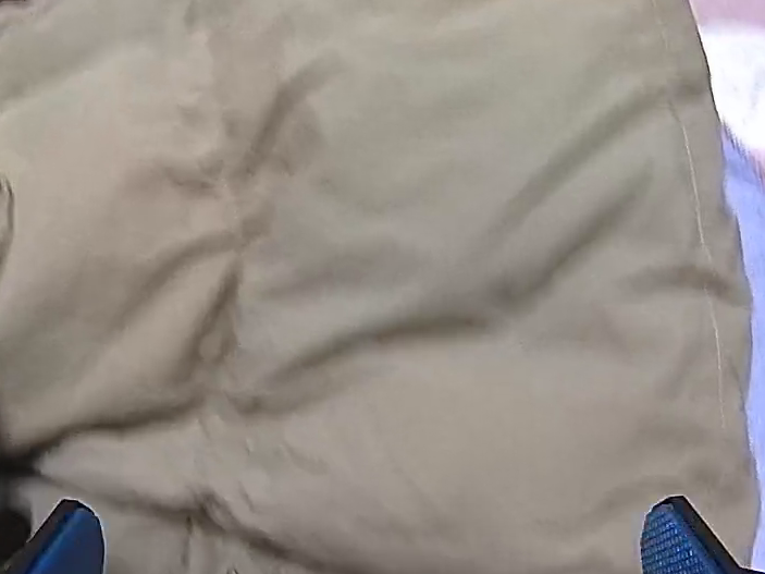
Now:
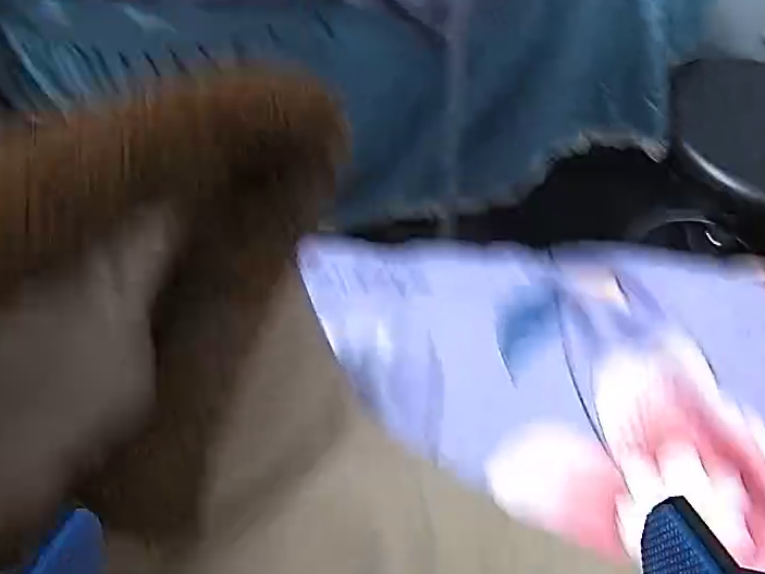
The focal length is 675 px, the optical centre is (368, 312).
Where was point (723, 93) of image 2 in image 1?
out of view
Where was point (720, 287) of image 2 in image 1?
out of view
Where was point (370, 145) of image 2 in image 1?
out of view
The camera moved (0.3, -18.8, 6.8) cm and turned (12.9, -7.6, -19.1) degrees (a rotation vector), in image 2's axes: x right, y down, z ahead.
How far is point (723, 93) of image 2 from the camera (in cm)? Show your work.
Same point in image 1: out of view, so can't triangulate
Depth ≈ 80.7 cm
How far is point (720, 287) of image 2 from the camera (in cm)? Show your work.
Same point in image 1: out of view, so can't triangulate
Depth ≈ 34.8 cm
